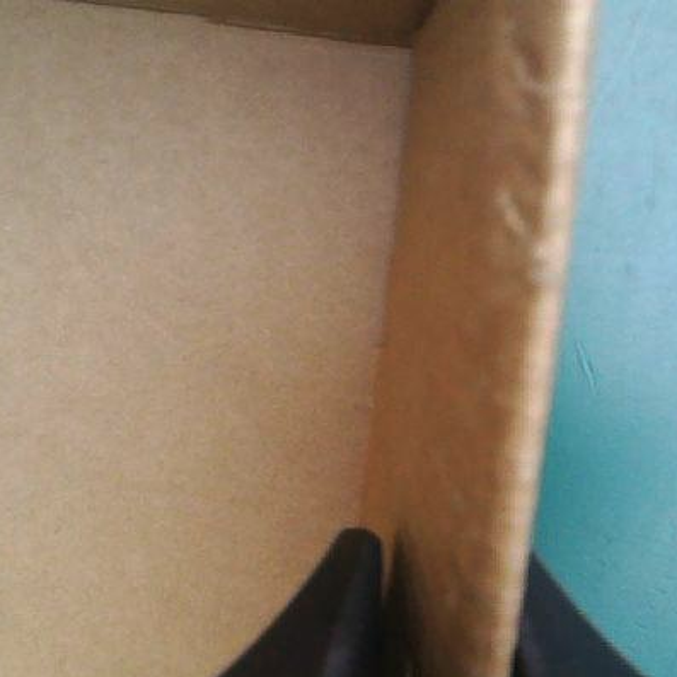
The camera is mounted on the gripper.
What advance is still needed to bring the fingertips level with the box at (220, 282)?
about 76 mm

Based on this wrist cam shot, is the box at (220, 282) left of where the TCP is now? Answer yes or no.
yes

